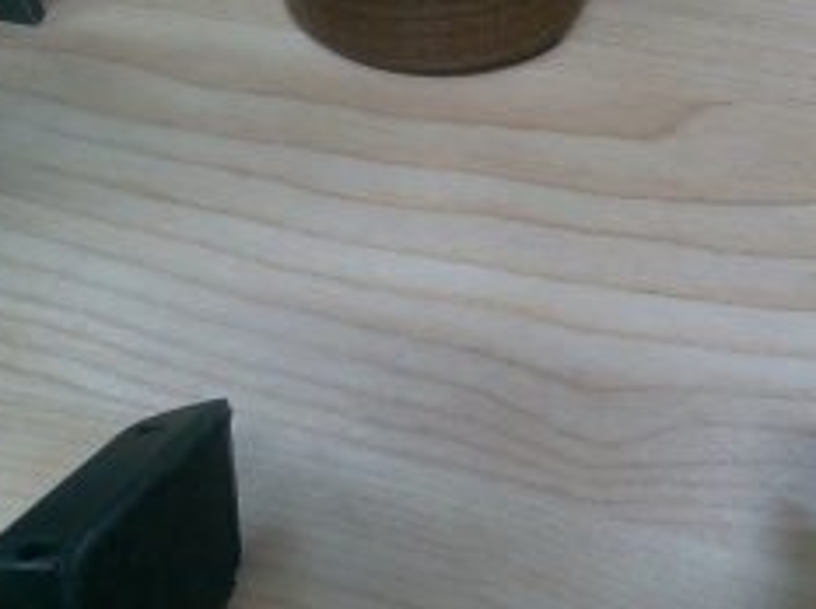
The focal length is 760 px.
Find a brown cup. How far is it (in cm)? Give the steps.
Pixel: (408, 33)
Endpoints: (309, 33), (562, 33)
Size in pixels = 562 - 309 = 253 px
Real size ≈ 4.8 cm
Distance = focal length × real size / size in pixels = 760 × 4.8 / 253 = 14.4 cm
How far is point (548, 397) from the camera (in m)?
0.113
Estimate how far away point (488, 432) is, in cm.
11.0
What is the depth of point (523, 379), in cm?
11.4
